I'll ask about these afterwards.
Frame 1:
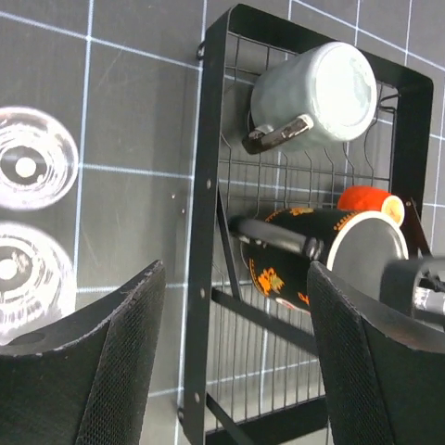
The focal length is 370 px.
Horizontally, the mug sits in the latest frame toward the right.
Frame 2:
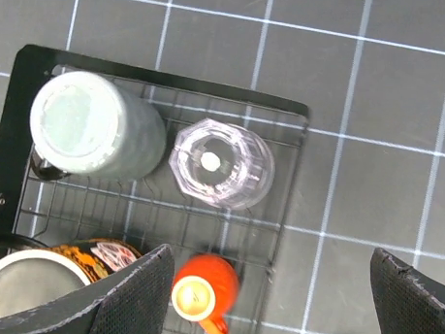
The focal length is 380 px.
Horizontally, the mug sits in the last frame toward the left.
